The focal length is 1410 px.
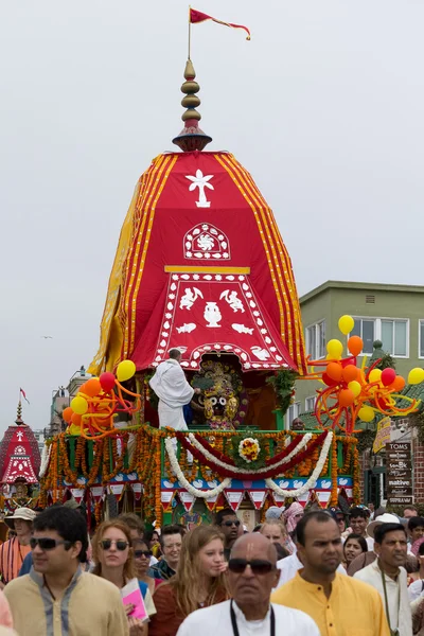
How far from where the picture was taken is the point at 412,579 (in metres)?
11.1

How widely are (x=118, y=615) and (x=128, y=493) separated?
60.4 ft

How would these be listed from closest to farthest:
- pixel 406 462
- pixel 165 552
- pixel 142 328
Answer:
pixel 165 552
pixel 406 462
pixel 142 328

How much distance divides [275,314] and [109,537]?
17.1 metres

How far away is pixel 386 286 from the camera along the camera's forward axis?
140ft

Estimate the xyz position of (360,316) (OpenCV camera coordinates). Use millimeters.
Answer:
(4490, -48, 42562)

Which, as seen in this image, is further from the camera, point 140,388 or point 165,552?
point 140,388

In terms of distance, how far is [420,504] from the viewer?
91.6 feet

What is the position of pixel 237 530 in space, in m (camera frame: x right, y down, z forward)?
(0.23, 1.91, 12.71)

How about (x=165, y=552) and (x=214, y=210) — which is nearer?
(x=165, y=552)

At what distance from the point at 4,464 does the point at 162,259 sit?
73.3 ft

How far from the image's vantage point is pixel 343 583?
672cm

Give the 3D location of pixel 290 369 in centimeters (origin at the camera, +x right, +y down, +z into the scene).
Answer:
(136, 89, 2433)

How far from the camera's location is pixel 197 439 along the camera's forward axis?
22.4m

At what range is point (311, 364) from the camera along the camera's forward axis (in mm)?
25141

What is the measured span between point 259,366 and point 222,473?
6.84 ft

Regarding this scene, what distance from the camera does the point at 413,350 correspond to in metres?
43.0

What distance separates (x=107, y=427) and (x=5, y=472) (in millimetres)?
20630

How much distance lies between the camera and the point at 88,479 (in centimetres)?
2589

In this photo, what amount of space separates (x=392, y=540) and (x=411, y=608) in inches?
29.5

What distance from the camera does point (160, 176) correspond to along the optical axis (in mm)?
25516

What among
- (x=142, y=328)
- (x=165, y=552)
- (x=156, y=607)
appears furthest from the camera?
(x=142, y=328)

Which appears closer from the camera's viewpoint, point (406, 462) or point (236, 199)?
point (406, 462)
